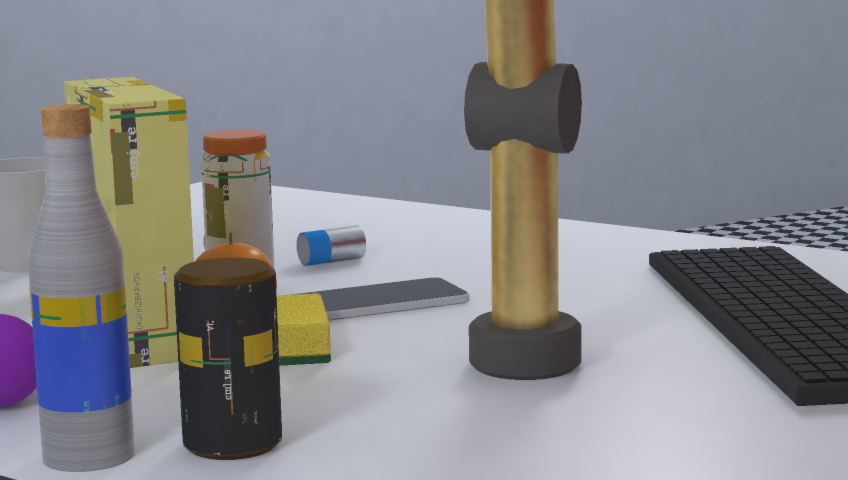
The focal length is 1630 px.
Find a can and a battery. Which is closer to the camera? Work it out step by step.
Can: pixel (228, 357), depth ≈ 104.2 cm
Battery: pixel (331, 245), depth ≈ 158.8 cm
Compare the depths: 104.2 < 158.8
Closer: can
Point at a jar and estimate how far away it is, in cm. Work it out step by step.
Pixel: (237, 189)
Edges: (203, 199), (271, 197)
Size in the image = √((271 − 203)² + (199 − 197)²) = 68 px
Actual size ≈ 6.0 cm
Depth = focal length × actual size / size in the image = 1630 × 6.0 / 68 = 143.8 cm
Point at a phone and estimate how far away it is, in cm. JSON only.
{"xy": [390, 297], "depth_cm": 143.4}
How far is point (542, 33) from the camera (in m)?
1.17
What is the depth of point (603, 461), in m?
1.04
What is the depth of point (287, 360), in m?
1.26
